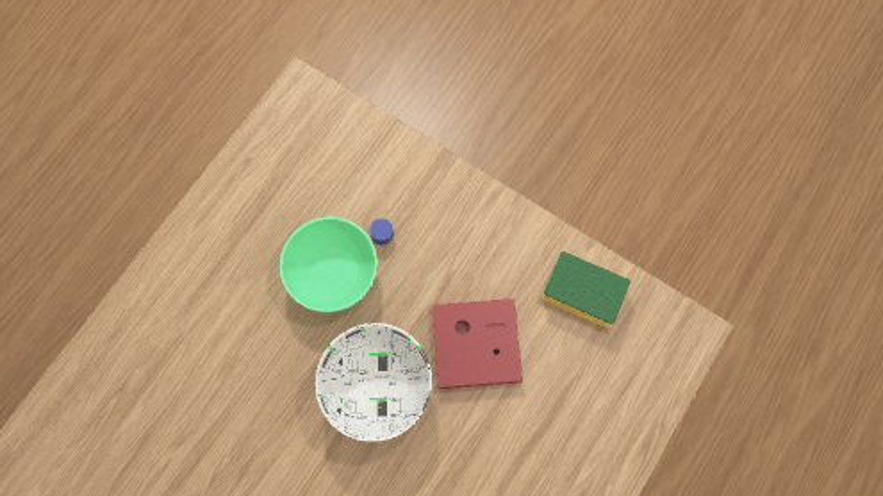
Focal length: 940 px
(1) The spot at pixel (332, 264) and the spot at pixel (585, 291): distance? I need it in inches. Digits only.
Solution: 12.4
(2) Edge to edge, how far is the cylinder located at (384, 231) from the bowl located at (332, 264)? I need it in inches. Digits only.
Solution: 0.4
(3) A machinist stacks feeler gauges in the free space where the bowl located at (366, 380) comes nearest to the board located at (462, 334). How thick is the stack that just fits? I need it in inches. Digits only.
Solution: 0.6
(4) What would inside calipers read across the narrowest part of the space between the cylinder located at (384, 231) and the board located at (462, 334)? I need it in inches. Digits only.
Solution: 3.9
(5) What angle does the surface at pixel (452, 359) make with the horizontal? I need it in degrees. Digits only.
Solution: 0
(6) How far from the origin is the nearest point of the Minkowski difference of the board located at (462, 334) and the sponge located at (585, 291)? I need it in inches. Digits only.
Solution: 1.4
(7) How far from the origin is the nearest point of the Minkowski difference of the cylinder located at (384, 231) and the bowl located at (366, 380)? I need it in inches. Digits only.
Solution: 4.5
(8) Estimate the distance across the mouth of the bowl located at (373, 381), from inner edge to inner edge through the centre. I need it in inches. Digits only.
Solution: 5.1
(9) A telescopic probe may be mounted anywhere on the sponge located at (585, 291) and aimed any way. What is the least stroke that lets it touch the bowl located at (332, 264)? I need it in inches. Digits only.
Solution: 8.0
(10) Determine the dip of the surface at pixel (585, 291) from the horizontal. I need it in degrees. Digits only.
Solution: 0
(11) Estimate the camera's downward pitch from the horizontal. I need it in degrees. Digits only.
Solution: 75
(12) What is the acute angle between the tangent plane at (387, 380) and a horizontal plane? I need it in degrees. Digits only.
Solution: 0
